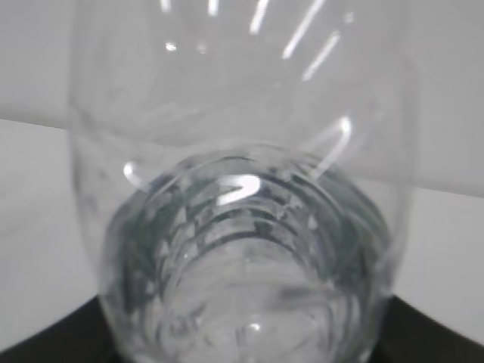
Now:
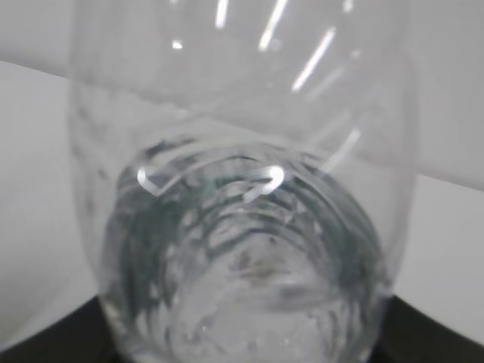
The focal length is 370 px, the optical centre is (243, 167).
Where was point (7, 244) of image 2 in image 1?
[11, 312]
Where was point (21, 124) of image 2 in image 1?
[29, 181]
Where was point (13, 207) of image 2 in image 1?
[18, 270]
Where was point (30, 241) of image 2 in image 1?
[35, 307]
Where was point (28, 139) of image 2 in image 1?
[36, 196]
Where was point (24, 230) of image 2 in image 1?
[29, 294]
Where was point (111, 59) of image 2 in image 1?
[111, 105]
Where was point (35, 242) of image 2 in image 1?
[40, 307]
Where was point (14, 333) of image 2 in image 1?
out of view
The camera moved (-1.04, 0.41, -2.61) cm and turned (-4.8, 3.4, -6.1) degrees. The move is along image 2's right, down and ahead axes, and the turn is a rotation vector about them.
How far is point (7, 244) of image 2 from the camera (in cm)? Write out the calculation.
In image 1: (11, 312)
Lens distortion: small
Corrected for the turn = (11, 312) rotated by (4.8, -3.4, 6.1) degrees = (-27, 256)
Shift in x = -27 - 7 = -34 px
Pixels from centre = -27 - 243 = -270 px
Depth = (focal length * move right - pixels from centre * move ahead) / shift = (370 * (-1.04) - (-270) * (-2.61)) / (-34) = (-384.8 - 704.7) / (-34) = -1089.5 / (-34) = 32.0 cm
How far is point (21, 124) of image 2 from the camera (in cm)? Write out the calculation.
In image 1: (29, 181)
Lens distortion: small
Corrected for the turn = (29, 181) rotated by (4.8, -3.4, 6.1) degrees = (-1, 125)
Shift in x = -1 - 21 = -22 px
Pixels from centre = -1 - 243 = -244 px
Depth = (focal length * move right - pixels from centre * move ahead) / shift = (370 * (-1.04) - (-244) * (-2.61)) / (-22) = (-384.8 - 636.84) / (-22) = -1021.64 / (-22) = 46.4 cm
